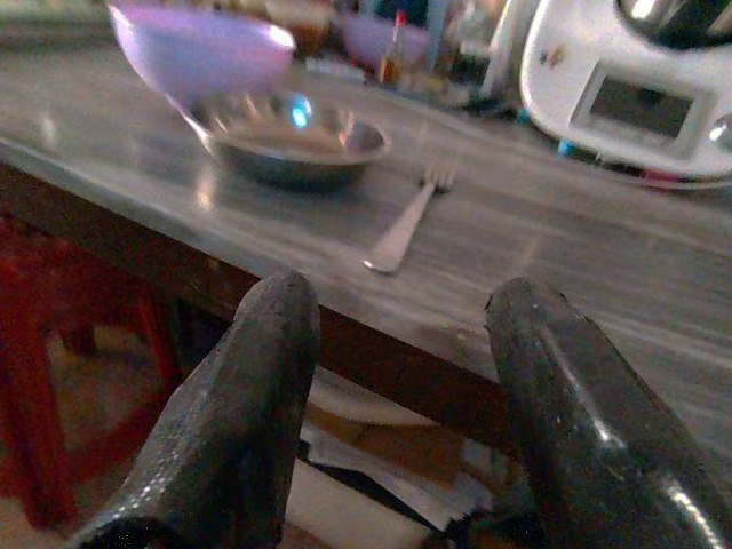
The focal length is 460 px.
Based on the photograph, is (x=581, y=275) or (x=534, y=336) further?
(x=581, y=275)

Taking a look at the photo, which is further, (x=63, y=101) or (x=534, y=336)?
(x=63, y=101)

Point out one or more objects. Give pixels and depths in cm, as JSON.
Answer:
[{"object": "steel bowl", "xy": [287, 137], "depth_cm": 32.6}, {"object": "fork", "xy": [408, 223], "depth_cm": 26.4}]

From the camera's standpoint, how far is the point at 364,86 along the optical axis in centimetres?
54.1

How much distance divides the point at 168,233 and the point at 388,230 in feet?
0.376

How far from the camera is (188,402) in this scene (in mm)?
61

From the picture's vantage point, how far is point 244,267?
0.743 ft

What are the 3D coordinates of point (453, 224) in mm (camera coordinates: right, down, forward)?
(53, -26, 278)

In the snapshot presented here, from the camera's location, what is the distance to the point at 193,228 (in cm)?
23.2

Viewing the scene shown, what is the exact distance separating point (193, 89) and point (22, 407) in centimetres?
57.7

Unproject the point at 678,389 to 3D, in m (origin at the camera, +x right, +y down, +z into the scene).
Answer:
(0.130, 0.050, 0.192)

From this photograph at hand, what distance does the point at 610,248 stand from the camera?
303 mm

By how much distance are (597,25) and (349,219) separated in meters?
0.427

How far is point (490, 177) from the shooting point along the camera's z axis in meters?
0.370

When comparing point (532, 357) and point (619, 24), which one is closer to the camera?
point (532, 357)

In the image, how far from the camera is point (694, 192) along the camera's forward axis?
18.34 inches

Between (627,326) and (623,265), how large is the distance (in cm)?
7.4

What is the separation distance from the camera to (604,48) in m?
0.493
